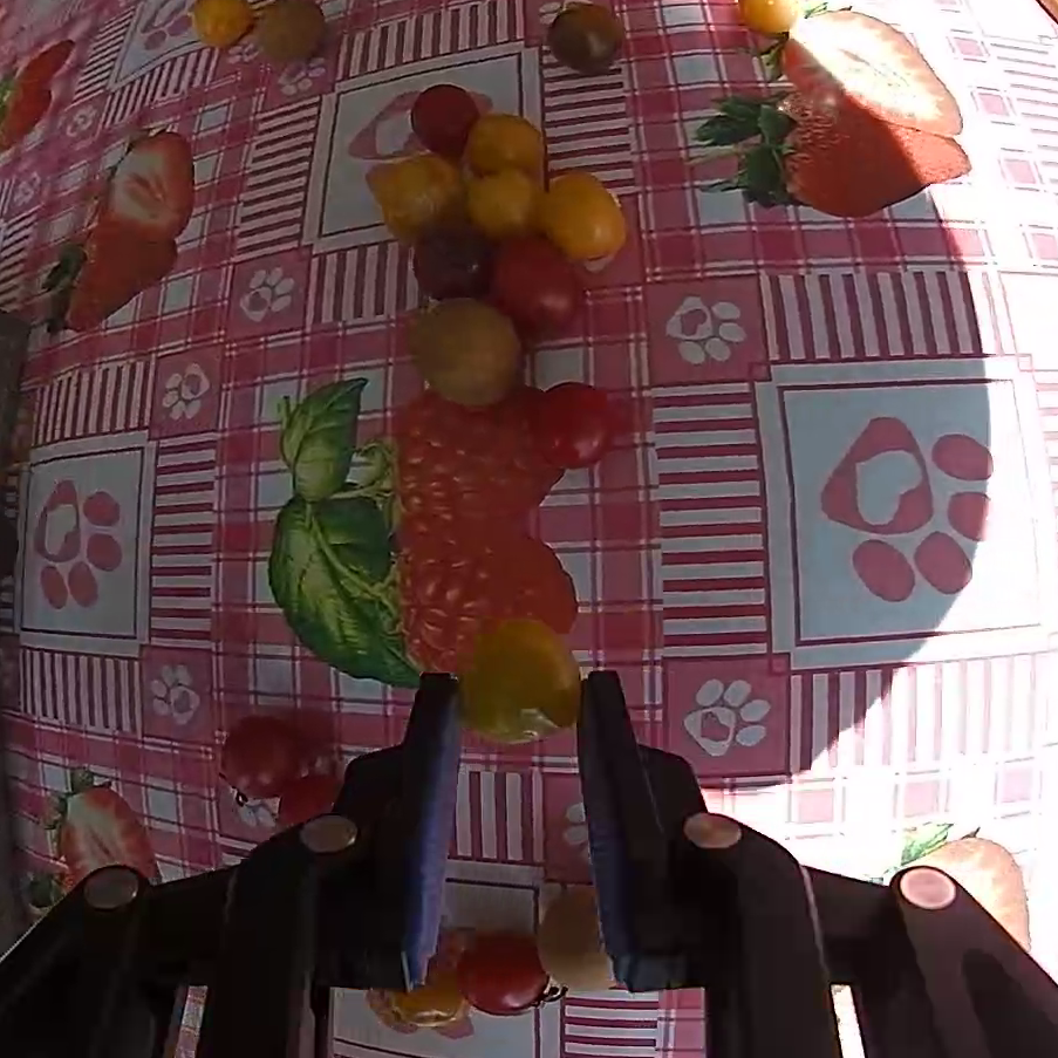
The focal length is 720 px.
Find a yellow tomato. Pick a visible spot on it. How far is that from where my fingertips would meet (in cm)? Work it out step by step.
Where the fingertips would meet: at (521, 713), depth ≈ 12.9 cm
Yellow tomato: at (518, 680), depth ≈ 11.3 cm
Ahead = object depth - fingertip depth = 11.3 - 12.9 = -1.6 cm
Right of the fingertips ≈ -0.1 cm
Down from the fingertips ≈ -1.0 cm
Total distance = √(ahead² + right² + down²) = √((-1.6)² + (-0.1)² + (-1.0)²) = 1.9 cm
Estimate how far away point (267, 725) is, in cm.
17.2
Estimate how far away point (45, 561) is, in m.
0.212
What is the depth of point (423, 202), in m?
0.171
